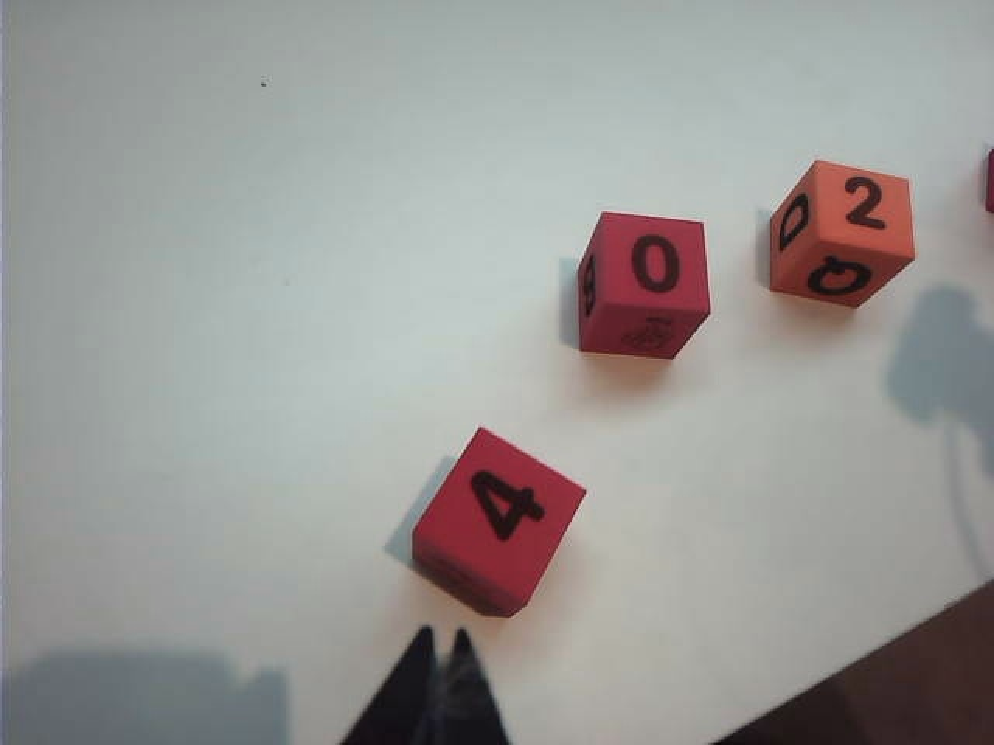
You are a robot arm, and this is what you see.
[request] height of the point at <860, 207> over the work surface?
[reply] 5.0 centimeters
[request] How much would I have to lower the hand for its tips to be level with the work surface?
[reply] 21.4 centimeters
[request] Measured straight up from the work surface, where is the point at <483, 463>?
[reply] 5.0 centimeters
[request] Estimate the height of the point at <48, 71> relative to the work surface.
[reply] 0.0 centimeters
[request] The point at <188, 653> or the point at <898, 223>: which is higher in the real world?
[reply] the point at <898, 223>
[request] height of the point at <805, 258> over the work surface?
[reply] 3.4 centimeters
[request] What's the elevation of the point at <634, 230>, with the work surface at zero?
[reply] 5.0 centimeters
